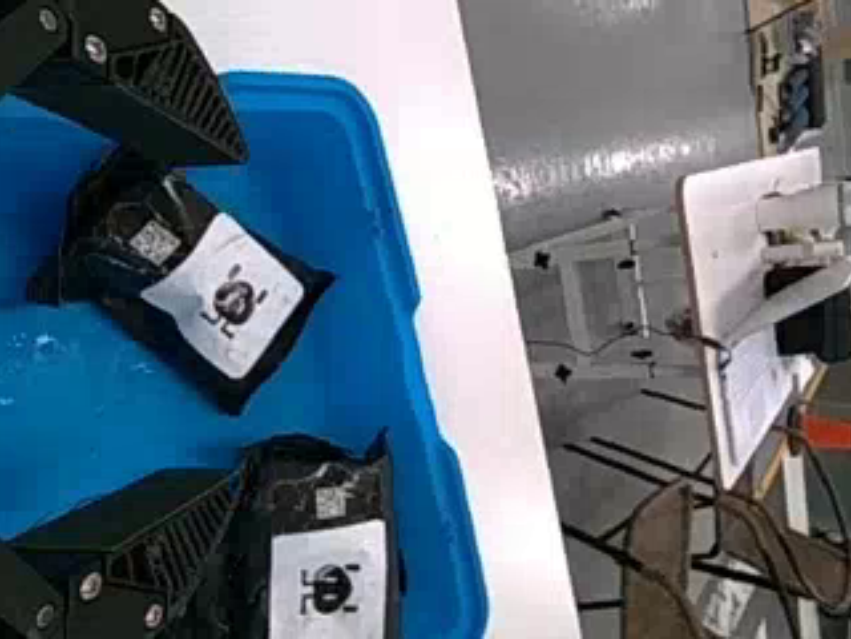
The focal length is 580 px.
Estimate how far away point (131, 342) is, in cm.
26.8
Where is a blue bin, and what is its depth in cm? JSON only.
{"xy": [89, 419], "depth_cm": 25.4}
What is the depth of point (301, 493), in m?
0.276
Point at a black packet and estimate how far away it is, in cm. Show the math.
Pixel: (211, 296)
Endpoints: (68, 216), (294, 346)
Apparent size = sqrt((294 - 68)**2 + (346 - 216)**2) = 261 px
True size ~ 11.1 cm
Distance = focal length * true size / apparent size = 580 * 11.1 / 261 = 24.7 cm
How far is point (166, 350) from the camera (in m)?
0.265
